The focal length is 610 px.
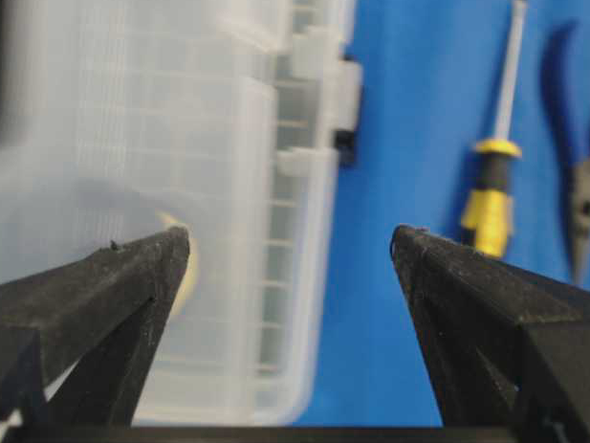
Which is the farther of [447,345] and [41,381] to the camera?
[447,345]

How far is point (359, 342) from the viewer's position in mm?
359

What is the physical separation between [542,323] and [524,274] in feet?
0.088

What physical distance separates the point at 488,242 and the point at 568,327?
0.256m

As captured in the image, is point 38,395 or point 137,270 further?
point 137,270

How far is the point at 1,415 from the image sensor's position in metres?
0.087

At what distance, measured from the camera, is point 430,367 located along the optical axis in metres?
0.136

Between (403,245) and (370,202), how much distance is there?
0.208m

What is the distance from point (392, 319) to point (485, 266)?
24.1 cm

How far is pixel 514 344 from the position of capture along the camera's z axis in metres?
0.093

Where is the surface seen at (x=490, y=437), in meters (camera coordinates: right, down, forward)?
(0.030, 0.034, 0.095)

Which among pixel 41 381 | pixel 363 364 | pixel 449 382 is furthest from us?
pixel 363 364

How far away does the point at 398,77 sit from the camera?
1.200ft

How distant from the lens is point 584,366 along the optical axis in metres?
0.089

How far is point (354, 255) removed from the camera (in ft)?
1.179

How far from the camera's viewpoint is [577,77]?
369 mm

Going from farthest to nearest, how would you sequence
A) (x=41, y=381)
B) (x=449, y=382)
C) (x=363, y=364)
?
(x=363, y=364), (x=449, y=382), (x=41, y=381)

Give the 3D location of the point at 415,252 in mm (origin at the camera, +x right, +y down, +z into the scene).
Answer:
(28, 7, 144)

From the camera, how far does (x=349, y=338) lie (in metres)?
0.358

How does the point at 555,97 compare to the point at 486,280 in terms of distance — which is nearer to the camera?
the point at 486,280

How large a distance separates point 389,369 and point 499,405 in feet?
0.791

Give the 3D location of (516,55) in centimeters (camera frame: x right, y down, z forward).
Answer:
(13.3, -10.0, 36.7)

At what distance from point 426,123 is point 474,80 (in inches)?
1.57
